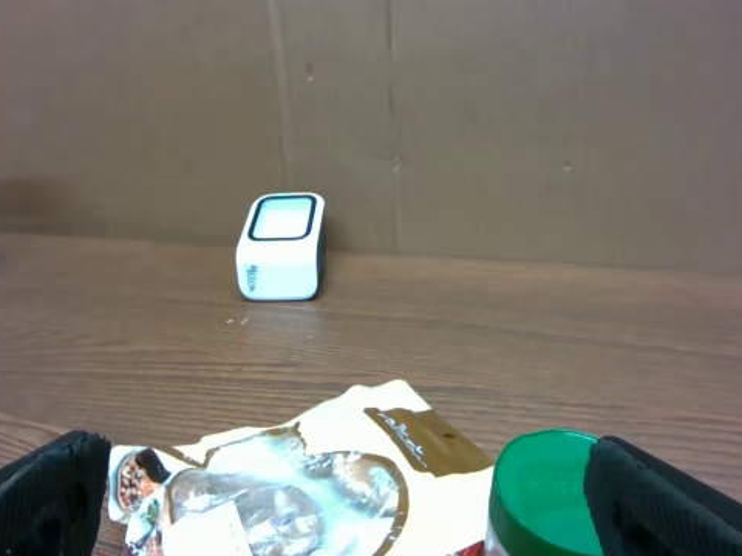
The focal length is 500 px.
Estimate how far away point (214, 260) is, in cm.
68.2
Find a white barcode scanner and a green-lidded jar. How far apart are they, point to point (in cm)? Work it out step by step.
White barcode scanner: pixel (282, 240), depth ≈ 55.4 cm
Green-lidded jar: pixel (540, 510), depth ≈ 19.9 cm
Offset across the image ≈ 20.0 cm
Depth offset = 55.4 - 19.9 = 35.5 cm
Total distance = √(offset across the image² + depth offset²) = √(20.0² + 35.5²) = 40.7 cm
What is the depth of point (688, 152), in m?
0.511
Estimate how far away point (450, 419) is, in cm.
36.8
